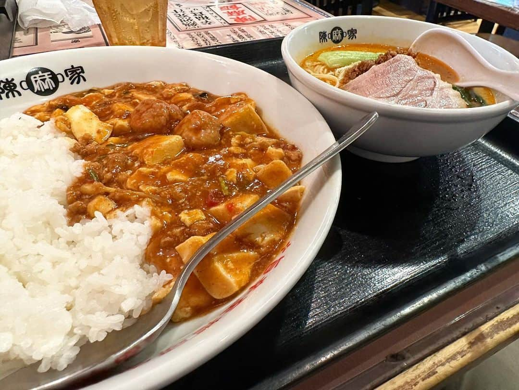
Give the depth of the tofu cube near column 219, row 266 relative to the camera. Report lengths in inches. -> Around 8.9 in.
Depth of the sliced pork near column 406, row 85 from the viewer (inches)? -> Around 11.8 in.
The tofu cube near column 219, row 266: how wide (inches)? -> Around 1.1 in.
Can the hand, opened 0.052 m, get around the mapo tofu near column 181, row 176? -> No.
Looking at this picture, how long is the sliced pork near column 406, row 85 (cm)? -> Around 7.0 cm.
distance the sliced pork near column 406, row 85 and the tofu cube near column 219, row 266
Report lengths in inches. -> Around 6.6 in.
